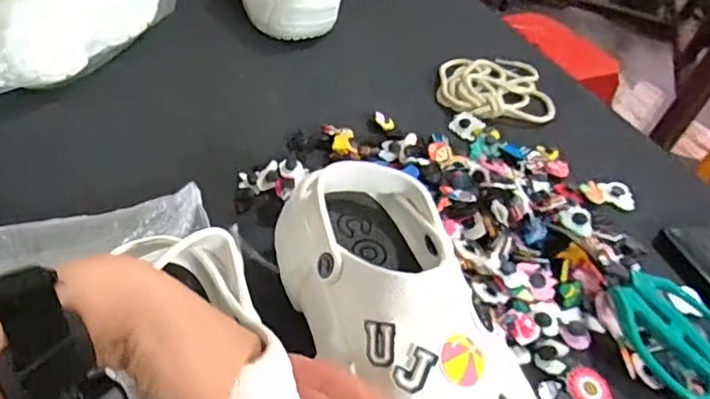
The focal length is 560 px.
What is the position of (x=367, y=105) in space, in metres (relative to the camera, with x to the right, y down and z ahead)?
(0.010, -0.104, 0.633)

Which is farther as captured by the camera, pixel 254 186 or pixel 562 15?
pixel 562 15

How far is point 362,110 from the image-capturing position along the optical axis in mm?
620

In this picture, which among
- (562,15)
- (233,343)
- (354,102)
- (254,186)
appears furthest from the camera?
(562,15)

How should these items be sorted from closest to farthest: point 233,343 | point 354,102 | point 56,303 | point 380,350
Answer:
point 56,303, point 233,343, point 380,350, point 354,102

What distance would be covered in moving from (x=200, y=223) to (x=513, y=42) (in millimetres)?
520

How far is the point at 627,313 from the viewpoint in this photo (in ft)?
1.490

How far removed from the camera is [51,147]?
1.605 ft

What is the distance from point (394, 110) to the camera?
0.640 m

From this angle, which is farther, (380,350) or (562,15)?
(562,15)

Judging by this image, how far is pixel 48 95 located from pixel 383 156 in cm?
34.8

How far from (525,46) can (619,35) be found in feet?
7.091

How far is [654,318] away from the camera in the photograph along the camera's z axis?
460mm

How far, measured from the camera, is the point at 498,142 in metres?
0.611

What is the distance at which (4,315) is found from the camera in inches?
7.11

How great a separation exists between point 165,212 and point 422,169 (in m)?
0.236

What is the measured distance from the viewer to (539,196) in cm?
54.2

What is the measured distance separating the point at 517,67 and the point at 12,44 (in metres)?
0.574

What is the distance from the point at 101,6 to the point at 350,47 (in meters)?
0.307

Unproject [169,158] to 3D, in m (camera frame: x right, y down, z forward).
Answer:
(-0.182, -0.041, 0.529)

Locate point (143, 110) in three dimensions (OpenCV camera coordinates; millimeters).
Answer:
(-221, -94, 554)

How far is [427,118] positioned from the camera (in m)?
0.635

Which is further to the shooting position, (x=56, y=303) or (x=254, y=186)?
(x=254, y=186)
